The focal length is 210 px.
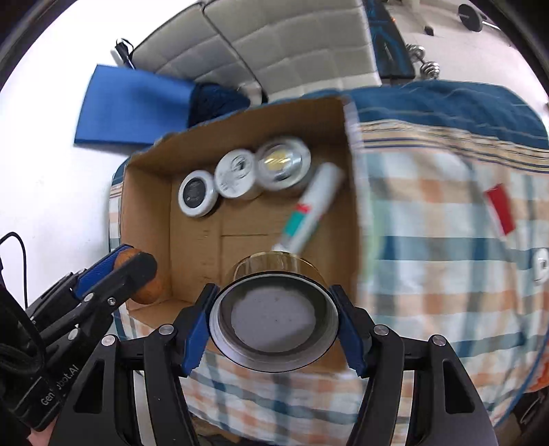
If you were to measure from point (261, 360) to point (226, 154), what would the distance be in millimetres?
251

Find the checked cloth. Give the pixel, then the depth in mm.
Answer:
[429, 274], 206 mm

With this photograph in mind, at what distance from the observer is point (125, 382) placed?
5.1cm

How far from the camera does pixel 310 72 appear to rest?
20.80 inches

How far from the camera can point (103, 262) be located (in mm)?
123

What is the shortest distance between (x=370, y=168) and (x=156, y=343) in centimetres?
27.0

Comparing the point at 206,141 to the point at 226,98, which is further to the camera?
the point at 226,98

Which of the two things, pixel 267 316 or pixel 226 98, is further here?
pixel 226 98

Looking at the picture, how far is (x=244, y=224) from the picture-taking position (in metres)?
0.30

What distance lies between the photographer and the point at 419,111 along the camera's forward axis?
0.19 meters

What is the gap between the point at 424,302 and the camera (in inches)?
8.14

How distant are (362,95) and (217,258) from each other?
0.33 m

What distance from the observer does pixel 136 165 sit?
282mm

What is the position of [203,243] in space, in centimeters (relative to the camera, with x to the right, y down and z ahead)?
(-11.2, 1.6, 33.3)

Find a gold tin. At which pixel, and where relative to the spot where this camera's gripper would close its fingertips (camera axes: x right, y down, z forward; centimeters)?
(273, 328), offset (0.0, 1.4, -2.4)

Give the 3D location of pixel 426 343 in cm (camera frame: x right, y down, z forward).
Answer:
(6.7, 4.8, 6.4)

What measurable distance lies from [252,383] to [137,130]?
0.77 metres

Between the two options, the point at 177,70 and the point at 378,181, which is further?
the point at 177,70

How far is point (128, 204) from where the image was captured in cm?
28.3
